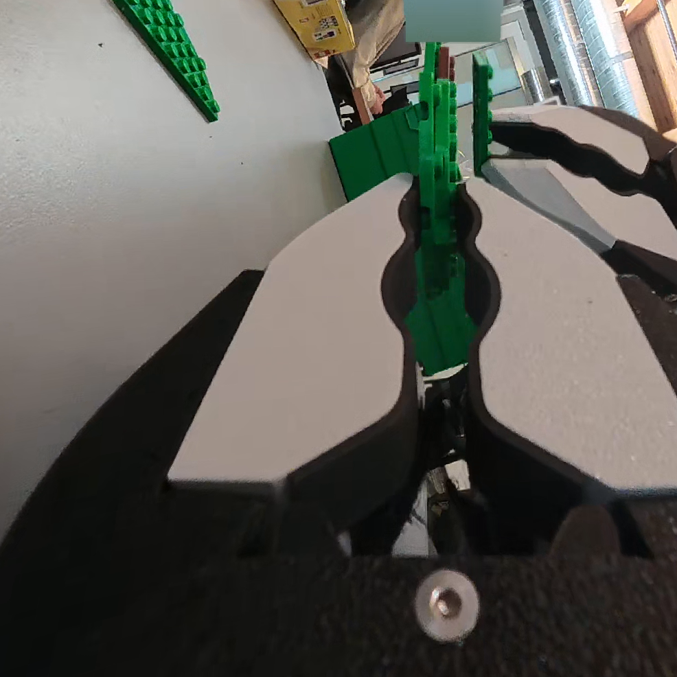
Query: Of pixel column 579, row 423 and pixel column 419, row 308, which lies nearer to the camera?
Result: pixel column 579, row 423
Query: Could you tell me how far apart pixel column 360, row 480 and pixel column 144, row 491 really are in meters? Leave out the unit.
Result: 0.024
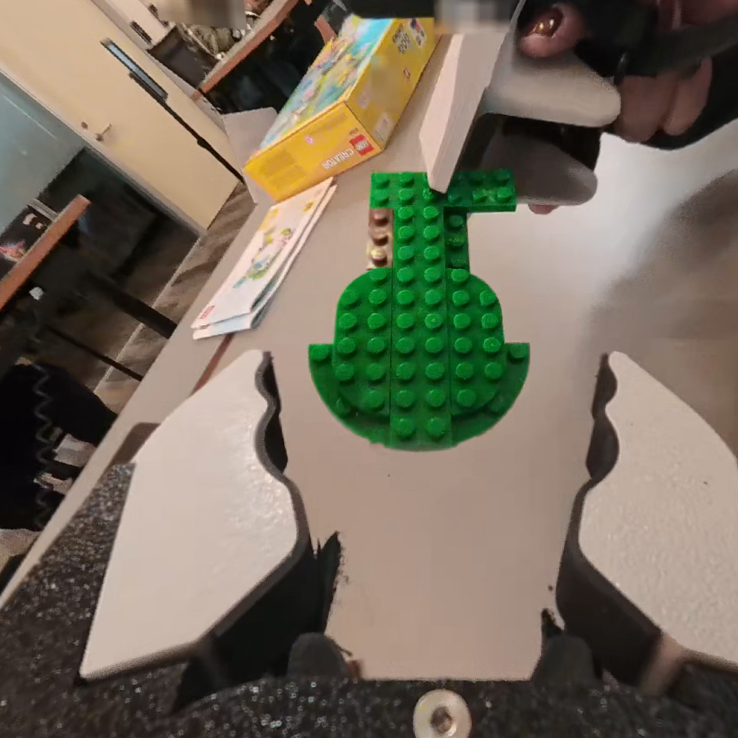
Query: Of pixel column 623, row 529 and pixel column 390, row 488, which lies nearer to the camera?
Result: pixel column 623, row 529
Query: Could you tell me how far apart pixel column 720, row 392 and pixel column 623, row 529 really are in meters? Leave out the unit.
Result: 0.126
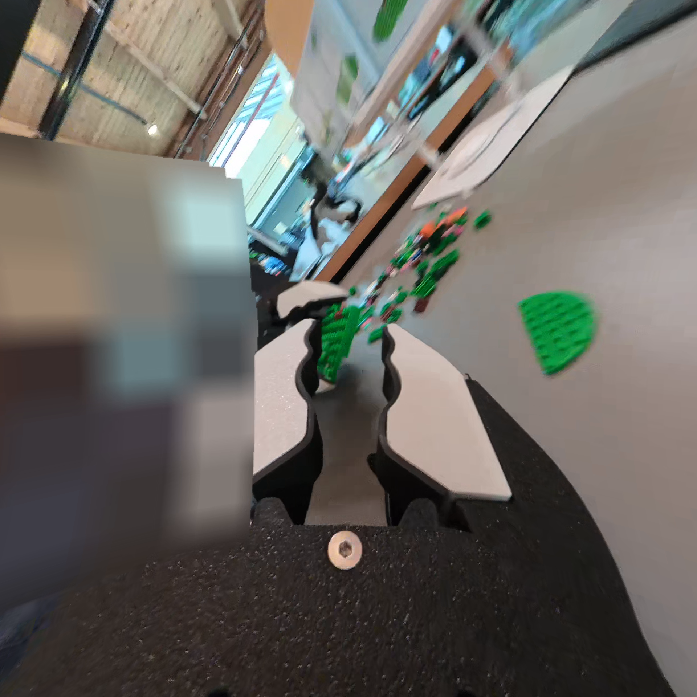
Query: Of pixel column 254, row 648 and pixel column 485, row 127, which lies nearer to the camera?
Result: pixel column 254, row 648
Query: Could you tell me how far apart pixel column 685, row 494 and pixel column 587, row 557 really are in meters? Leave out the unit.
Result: 0.081
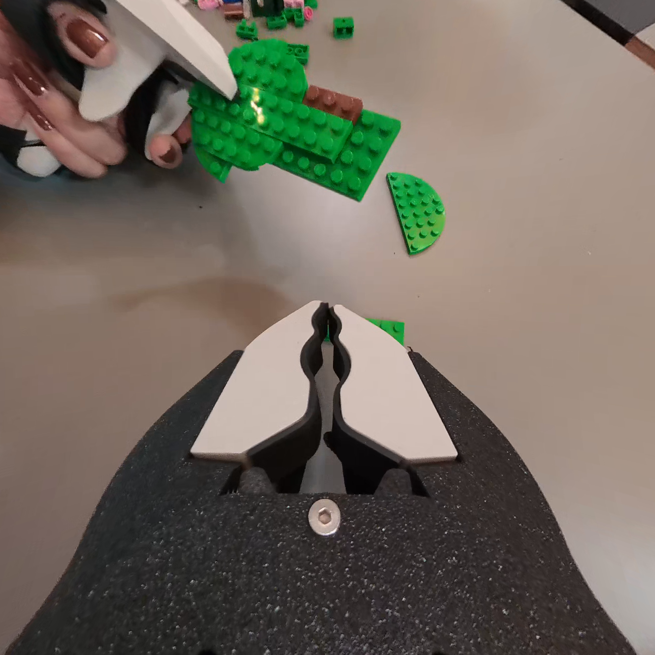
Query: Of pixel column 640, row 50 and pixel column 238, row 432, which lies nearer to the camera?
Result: pixel column 238, row 432
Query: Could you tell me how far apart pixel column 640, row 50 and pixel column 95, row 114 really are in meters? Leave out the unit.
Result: 0.425
